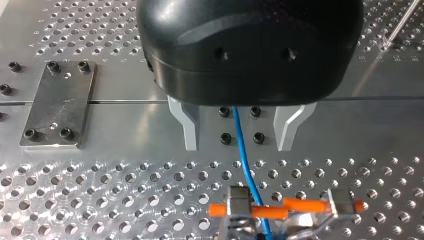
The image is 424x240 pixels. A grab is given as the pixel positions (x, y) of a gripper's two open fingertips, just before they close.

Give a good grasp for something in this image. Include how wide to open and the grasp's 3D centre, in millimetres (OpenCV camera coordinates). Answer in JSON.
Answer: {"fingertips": [[224, 153], [256, 153]], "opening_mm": 26, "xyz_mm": [21, 19, 249]}

